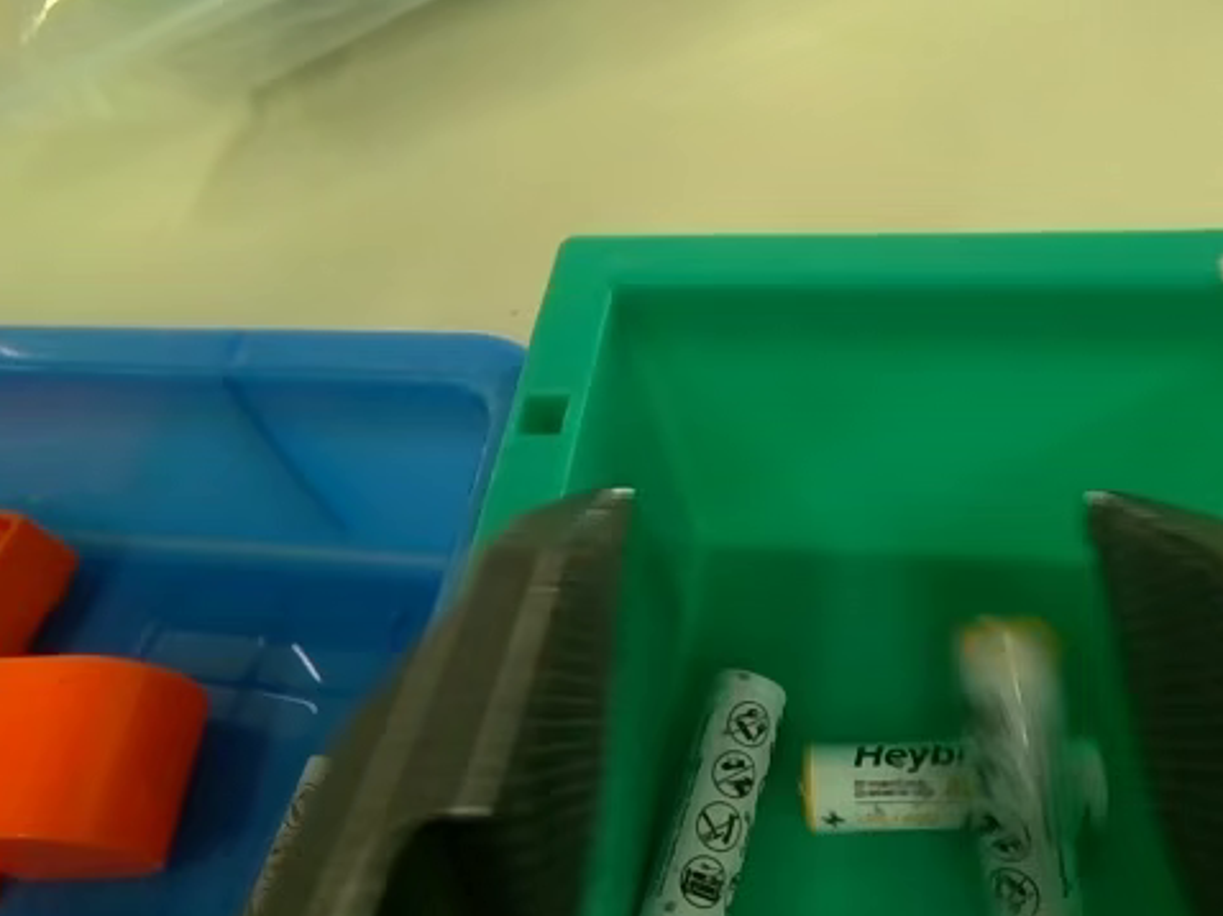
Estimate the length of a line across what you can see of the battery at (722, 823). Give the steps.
True size ~ 1.3 cm
Edges: (679, 811), (750, 831)
Size in the image = sqrt((750 - 679)**2 + (831 - 811)**2) = 74 px
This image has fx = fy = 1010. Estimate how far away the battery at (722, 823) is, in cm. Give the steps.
Distance from the camera = focal length * true size / size in the image = 1010 * 1.3 / 74 = 17.7 cm
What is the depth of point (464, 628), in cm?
6.9
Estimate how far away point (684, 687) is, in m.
0.192
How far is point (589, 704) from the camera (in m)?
0.077
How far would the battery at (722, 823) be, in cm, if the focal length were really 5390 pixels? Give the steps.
Distance from the camera = focal length * true size / size in the image = 5390 * 1.3 / 74 = 94.7 cm
